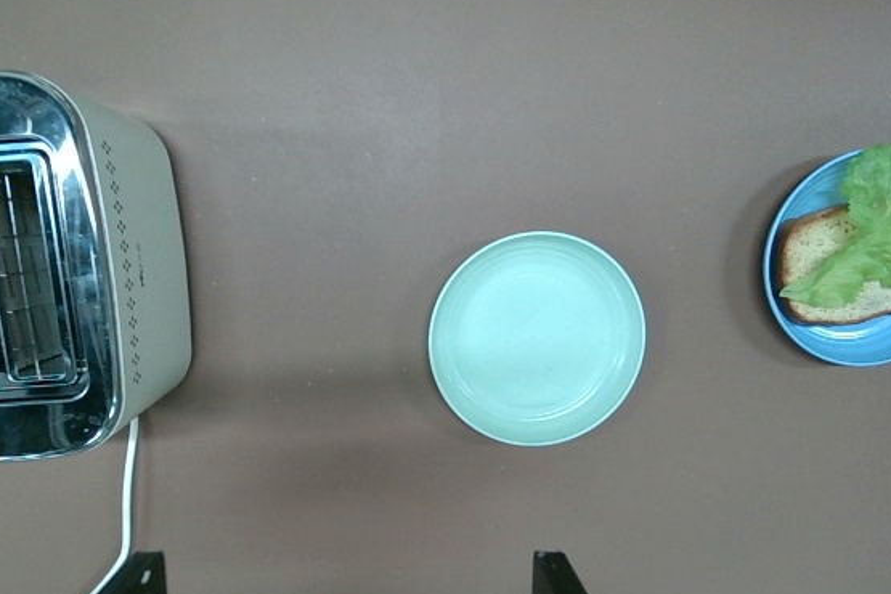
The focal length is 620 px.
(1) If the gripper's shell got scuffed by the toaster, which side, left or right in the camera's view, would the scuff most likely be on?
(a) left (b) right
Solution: a
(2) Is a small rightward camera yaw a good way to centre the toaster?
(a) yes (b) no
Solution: b
